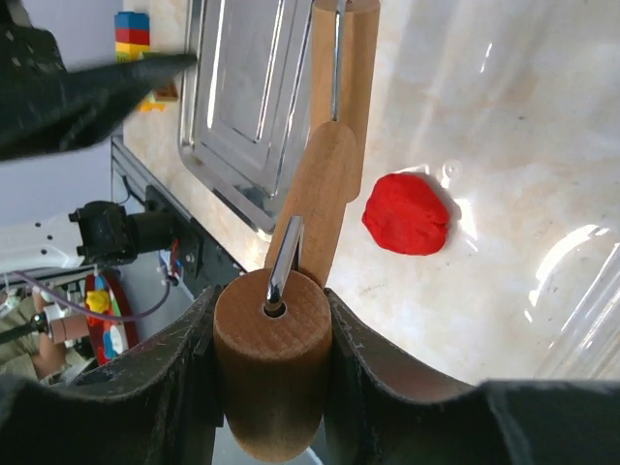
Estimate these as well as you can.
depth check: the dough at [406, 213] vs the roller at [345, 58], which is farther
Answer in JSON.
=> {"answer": "dough"}
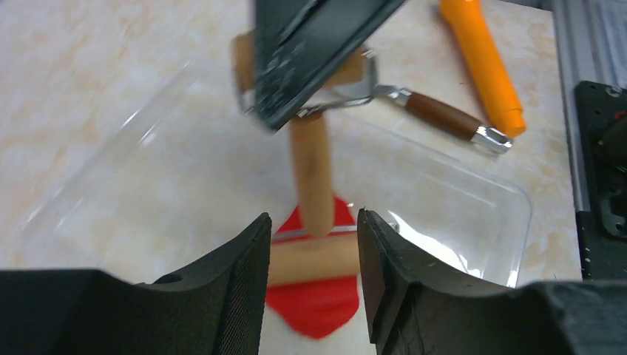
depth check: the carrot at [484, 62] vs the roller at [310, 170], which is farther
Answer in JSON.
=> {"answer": "carrot"}
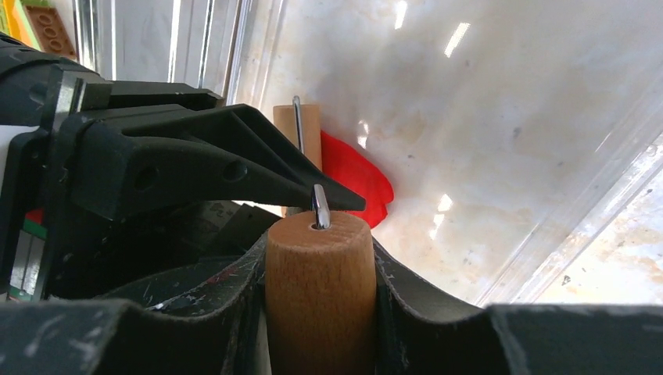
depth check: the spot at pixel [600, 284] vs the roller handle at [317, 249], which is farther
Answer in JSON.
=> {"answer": "spot at pixel [600, 284]"}
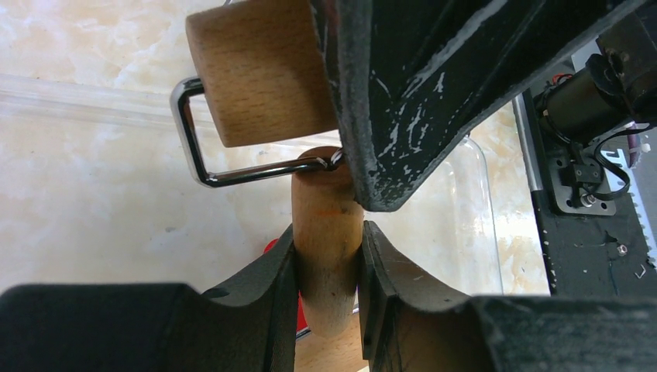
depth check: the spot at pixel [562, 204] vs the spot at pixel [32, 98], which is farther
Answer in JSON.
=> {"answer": "spot at pixel [562, 204]"}
